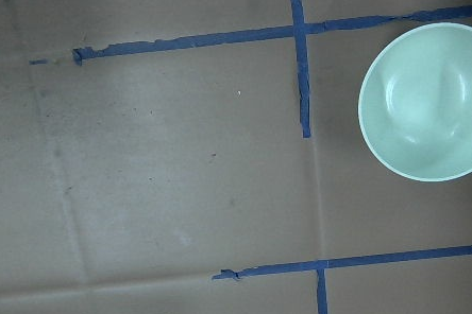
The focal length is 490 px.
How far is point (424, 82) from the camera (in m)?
0.45
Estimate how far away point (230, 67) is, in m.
0.45
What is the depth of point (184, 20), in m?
0.44
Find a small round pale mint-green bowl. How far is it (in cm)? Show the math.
Location: (438, 94)
Opposite edges: (438, 23), (438, 180)
Apparent span = 180 − 23 = 157 px
Physical span ≈ 13.4 cm
Depth = focal length × physical span / apparent span = 490 × 13.4 / 157 = 41.8 cm
